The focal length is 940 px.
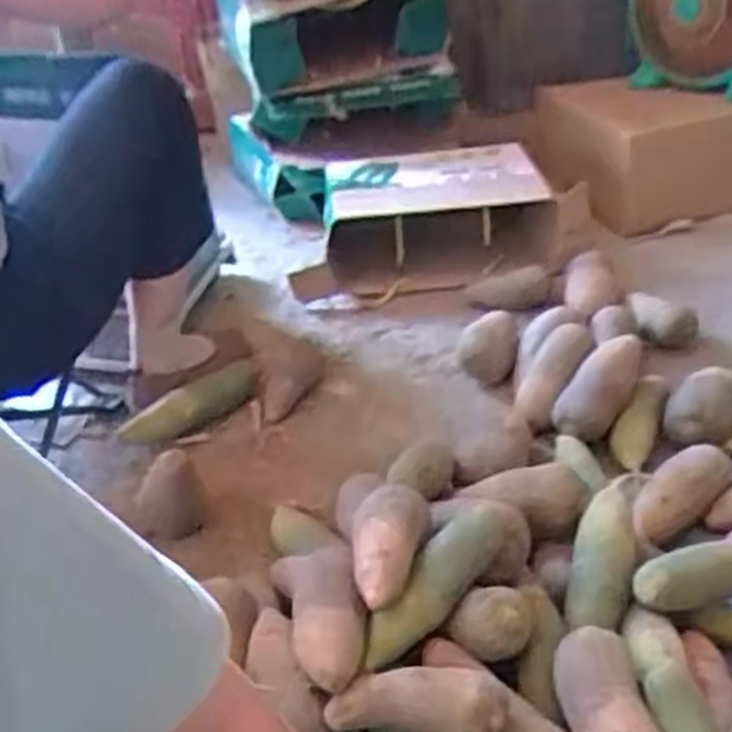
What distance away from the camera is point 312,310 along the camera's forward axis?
1.413 m

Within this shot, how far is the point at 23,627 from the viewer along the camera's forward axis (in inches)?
8.74

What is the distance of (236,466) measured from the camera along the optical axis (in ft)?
3.836

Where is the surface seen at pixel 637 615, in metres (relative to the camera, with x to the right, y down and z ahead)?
(0.247, 0.227, 0.846)

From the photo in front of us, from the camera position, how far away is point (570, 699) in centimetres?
75.5

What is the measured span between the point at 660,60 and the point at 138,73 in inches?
39.36

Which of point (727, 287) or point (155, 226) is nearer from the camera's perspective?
point (155, 226)

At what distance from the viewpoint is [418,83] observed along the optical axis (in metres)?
1.489

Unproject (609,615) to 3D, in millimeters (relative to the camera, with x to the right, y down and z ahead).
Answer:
(220, 225, 838)

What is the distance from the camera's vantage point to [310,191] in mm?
1516

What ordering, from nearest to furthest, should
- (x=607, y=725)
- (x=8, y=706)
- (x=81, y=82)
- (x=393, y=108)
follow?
(x=8, y=706), (x=607, y=725), (x=81, y=82), (x=393, y=108)

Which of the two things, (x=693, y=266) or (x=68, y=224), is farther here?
(x=693, y=266)

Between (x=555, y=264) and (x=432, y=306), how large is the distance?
0.192m

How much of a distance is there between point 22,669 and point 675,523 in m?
0.858

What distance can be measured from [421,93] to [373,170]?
14.7 cm

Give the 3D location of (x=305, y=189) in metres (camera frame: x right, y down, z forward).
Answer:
(-0.097, -0.282, 1.519)

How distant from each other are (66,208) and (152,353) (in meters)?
0.208

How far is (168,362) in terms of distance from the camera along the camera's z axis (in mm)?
1242

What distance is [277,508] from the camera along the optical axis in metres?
1.093

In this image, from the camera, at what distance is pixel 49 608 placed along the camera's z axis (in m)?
0.230

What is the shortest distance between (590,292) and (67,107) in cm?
71.9

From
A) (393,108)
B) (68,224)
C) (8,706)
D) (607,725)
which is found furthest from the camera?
(393,108)

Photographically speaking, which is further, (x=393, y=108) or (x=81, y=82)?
(x=393, y=108)
